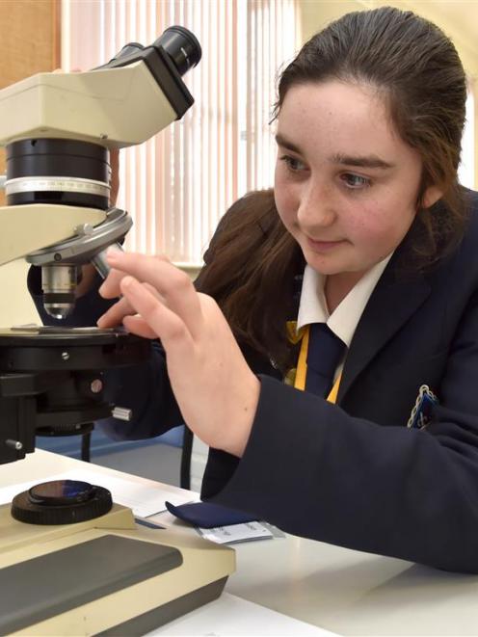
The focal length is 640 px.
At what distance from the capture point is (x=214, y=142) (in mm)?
3035

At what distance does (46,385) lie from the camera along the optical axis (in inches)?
22.6

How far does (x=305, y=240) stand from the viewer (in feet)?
2.64

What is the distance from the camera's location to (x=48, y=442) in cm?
206

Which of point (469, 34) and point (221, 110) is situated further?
point (469, 34)

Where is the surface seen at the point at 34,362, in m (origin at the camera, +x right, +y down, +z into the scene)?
(-0.18, 0.04, 0.55)

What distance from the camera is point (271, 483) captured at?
54 centimetres

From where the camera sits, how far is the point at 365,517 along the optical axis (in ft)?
1.87

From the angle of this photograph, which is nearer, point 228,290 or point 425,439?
point 425,439

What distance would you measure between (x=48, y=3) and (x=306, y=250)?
1.87 meters

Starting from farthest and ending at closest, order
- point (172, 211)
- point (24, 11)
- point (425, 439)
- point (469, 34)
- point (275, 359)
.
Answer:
point (469, 34) > point (172, 211) > point (24, 11) > point (275, 359) > point (425, 439)

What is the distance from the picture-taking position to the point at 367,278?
0.88m

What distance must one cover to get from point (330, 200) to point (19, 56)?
5.81 ft

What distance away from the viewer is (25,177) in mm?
600

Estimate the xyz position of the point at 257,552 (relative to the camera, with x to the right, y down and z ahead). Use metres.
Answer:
(0.02, 0.26, 0.72)

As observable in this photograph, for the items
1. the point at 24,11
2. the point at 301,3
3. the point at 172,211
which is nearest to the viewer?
the point at 24,11

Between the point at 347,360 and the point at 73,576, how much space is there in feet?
1.47

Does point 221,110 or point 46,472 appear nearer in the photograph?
point 46,472

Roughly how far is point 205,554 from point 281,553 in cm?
16

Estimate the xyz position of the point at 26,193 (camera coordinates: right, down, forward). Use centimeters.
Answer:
(-20, -12, 60)

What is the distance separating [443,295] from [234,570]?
0.45m

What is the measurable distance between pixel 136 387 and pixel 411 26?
2.01 feet

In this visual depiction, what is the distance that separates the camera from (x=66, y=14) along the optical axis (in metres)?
2.29
